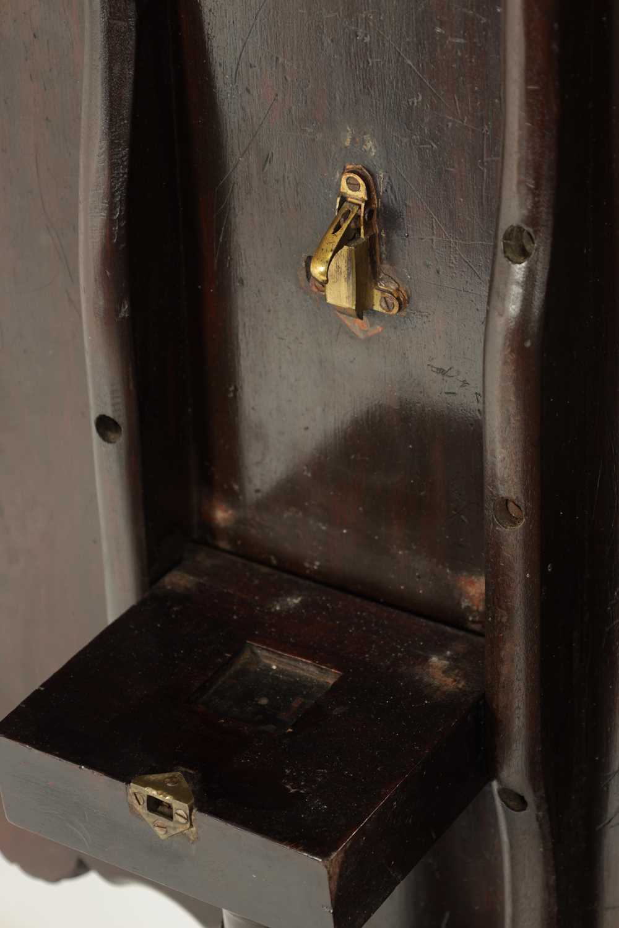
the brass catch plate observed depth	600 mm
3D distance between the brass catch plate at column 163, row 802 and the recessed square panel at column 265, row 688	51 mm
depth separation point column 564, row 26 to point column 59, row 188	117 mm
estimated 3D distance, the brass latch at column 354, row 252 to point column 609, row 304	66 mm
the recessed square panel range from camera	638 mm
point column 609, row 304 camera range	589 mm
